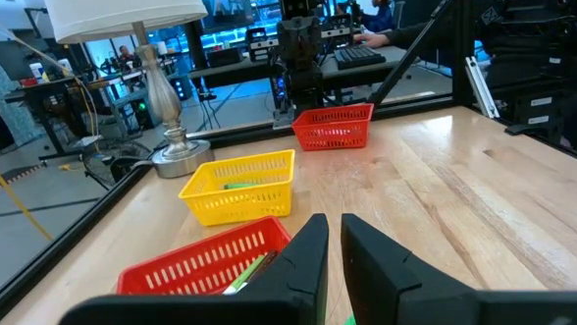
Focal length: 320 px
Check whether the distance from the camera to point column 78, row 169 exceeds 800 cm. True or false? false
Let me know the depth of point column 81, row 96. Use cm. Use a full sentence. From the viewpoint of this photo, point column 81, row 96 is 381.5 cm away.
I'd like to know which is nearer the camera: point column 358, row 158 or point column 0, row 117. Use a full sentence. Of the two, point column 358, row 158 and point column 0, row 117, the one nearest the camera is point column 358, row 158.
